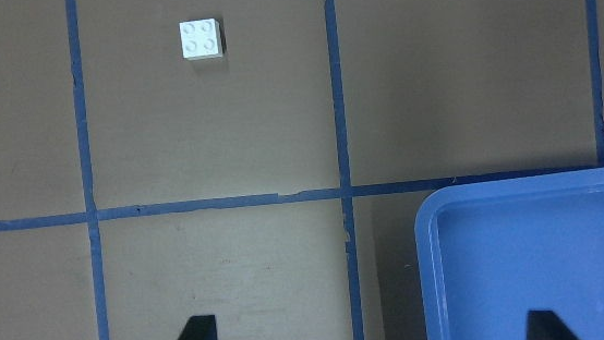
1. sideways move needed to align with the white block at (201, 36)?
Should be 13 cm to the left.
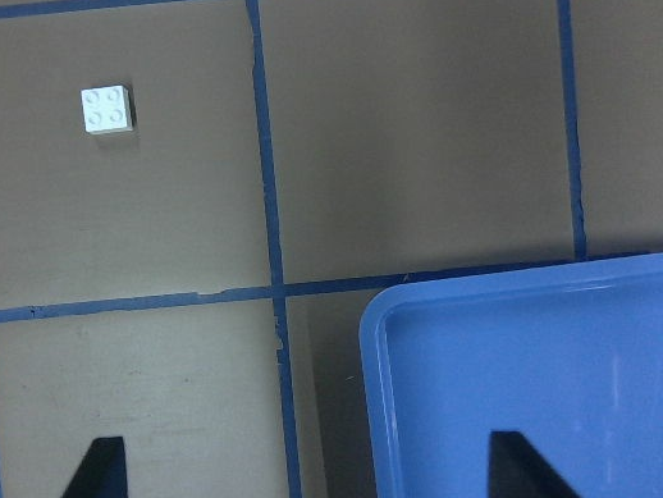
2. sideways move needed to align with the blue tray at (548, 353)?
Should be 22 cm to the right.
